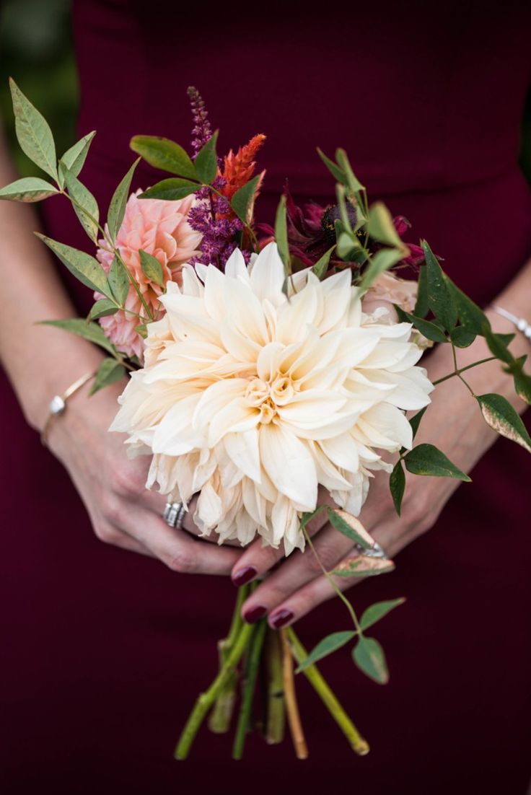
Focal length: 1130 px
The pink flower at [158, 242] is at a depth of 0.55 m.
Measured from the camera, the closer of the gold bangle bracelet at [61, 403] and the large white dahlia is the large white dahlia.
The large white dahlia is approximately 0.14 m in width.
